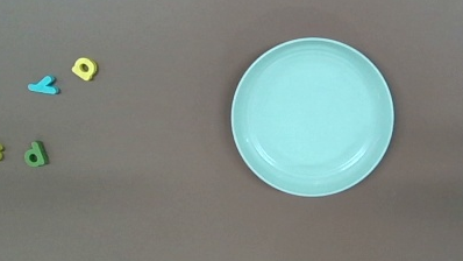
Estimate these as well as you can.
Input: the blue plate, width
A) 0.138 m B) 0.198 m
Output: B
